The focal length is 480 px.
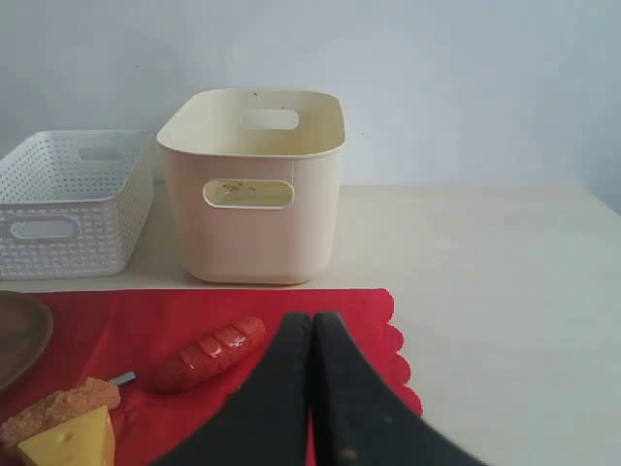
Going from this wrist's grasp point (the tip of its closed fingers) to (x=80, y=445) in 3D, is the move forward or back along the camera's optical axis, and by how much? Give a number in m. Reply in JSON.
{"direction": "forward", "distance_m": 0.161}

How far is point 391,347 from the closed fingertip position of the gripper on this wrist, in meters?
0.304

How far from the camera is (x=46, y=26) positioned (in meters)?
0.609

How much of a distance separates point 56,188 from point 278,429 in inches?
25.94

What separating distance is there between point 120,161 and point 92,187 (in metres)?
0.054

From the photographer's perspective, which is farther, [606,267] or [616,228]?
[616,228]

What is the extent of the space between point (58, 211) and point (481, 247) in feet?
1.473

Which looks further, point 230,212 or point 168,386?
point 230,212

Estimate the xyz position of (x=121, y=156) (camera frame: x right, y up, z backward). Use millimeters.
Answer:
(-248, 76, -637)

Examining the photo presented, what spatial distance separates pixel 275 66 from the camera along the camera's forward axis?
0.632m

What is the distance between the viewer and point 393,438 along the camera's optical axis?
0.220ft

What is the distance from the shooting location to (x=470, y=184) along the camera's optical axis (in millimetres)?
715

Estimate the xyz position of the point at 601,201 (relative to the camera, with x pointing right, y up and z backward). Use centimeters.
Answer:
(41.5, 1.8, -68.5)

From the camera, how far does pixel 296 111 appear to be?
2.058 ft

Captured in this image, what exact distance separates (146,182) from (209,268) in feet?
0.566

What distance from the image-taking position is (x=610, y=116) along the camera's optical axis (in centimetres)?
66.3

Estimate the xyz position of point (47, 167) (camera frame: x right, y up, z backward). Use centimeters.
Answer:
(-33.5, 5.9, -61.8)

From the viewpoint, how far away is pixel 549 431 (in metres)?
0.342

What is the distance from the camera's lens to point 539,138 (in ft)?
2.228

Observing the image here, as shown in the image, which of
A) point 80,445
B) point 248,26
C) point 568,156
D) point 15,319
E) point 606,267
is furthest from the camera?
point 568,156

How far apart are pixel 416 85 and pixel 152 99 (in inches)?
14.08

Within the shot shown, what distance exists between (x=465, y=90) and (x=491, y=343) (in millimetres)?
363

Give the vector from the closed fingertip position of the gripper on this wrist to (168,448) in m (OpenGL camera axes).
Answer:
(-0.093, -0.120, -0.196)

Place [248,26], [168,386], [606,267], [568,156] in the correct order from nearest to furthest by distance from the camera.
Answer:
[168,386] < [606,267] < [248,26] < [568,156]

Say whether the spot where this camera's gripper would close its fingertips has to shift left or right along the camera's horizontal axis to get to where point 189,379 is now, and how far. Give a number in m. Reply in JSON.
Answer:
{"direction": "left", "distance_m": 0.088}

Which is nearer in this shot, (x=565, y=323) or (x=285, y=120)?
(x=565, y=323)

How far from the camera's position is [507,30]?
0.610 meters
